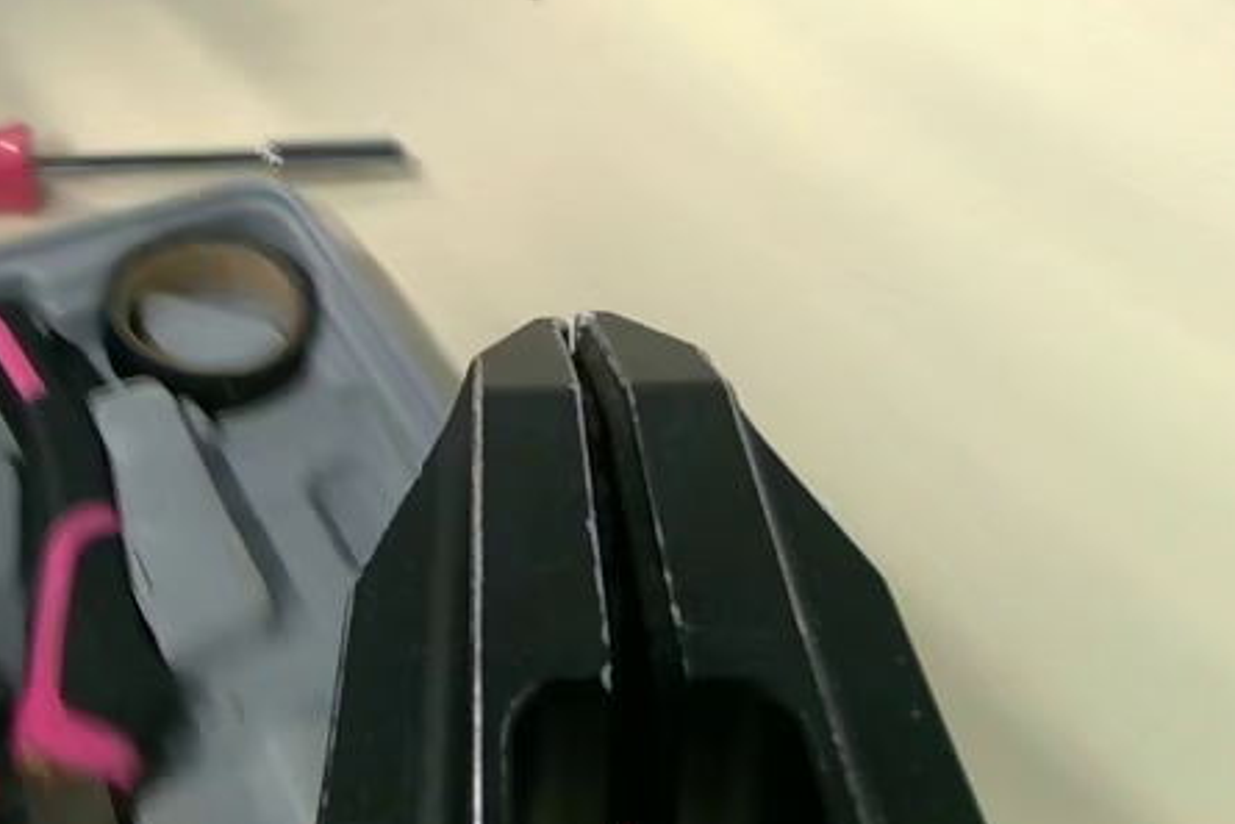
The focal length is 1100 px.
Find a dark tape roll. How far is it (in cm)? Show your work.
Pixel: (192, 267)
Endpoints: (104, 325), (314, 325)
Apparent span = 314 − 104 = 210 px
Physical span ≈ 4.1 cm
Distance from the camera = focal length × physical span ÷ apparent span = 1100 × 4.1 ÷ 210 = 21.5 cm
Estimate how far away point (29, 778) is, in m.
0.160
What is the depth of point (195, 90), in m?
0.298
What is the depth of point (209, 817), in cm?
16.3
